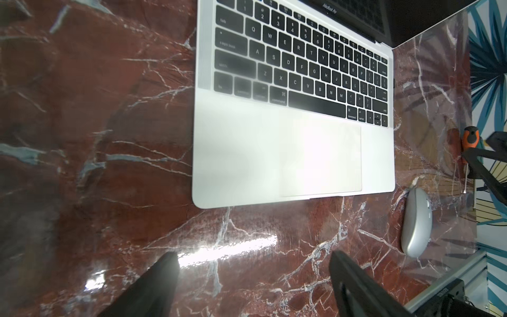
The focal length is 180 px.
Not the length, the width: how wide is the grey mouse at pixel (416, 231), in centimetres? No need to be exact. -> 5 centimetres.
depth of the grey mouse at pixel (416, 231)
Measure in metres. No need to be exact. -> 0.29 metres.
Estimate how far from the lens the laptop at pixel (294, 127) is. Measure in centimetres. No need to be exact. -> 19 centimetres.
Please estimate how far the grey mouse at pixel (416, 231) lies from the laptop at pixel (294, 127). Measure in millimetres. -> 286 millimetres.
